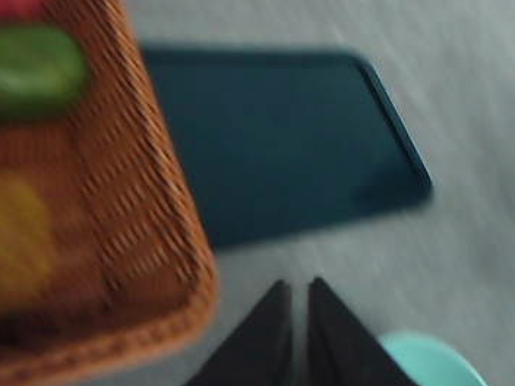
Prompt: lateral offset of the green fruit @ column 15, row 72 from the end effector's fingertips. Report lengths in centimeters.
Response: About 14.7 centimeters to the left, I think.

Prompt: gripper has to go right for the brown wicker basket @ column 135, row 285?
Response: No

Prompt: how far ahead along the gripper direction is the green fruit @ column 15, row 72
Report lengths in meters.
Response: The green fruit @ column 15, row 72 is 0.227 meters ahead.

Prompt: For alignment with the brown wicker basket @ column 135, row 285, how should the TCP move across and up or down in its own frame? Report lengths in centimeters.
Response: You'd move 8.6 centimeters to the left and 12.0 centimeters down.

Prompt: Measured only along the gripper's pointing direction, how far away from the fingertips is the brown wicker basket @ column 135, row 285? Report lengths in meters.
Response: That'd be 0.190 meters.

